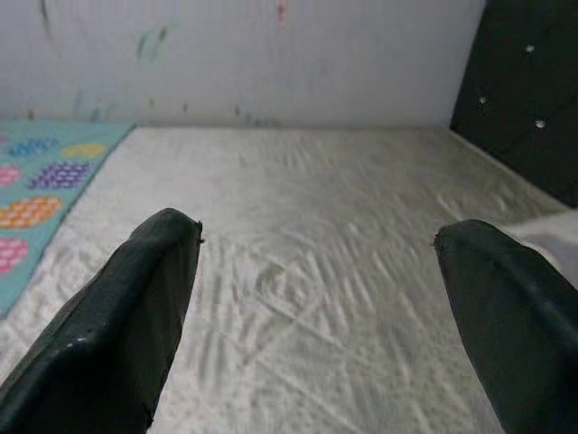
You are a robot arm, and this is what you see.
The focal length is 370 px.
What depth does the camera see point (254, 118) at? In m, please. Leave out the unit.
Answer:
1.322
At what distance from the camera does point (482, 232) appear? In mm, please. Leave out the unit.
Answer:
88
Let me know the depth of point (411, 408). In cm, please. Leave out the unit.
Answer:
47.0
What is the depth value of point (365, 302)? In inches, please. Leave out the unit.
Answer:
24.5
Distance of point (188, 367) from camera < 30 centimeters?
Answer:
Nope.
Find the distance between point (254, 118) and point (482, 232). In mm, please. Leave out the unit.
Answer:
1294
